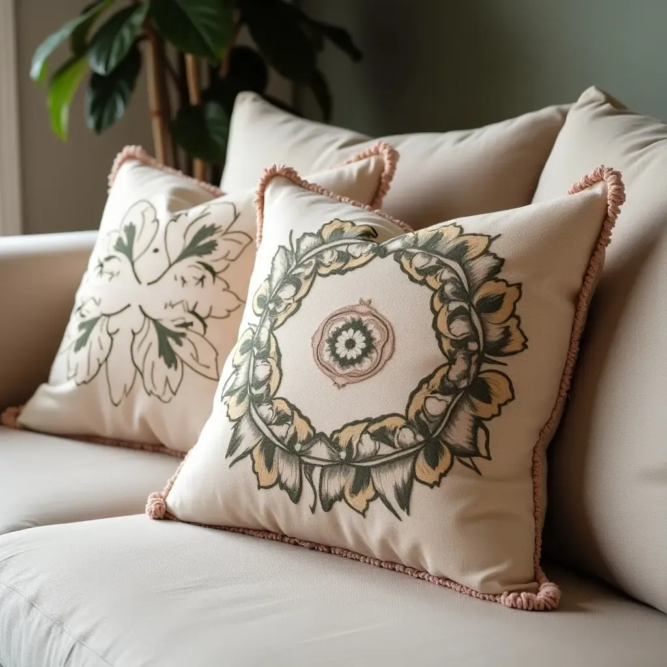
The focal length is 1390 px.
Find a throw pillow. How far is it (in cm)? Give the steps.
Pixel: (400, 384)
Endpoints: (267, 534), (600, 167)
Apparent span = √((600 - 267)² + (534 - 167)²) = 496 px
Actual span ≈ 50.0 cm
Depth = focal length · actual span / apparent span = 1390 · 50.0 / 496 = 140.1 cm
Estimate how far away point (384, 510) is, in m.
1.369
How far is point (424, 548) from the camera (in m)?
1.352
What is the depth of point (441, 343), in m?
1.387
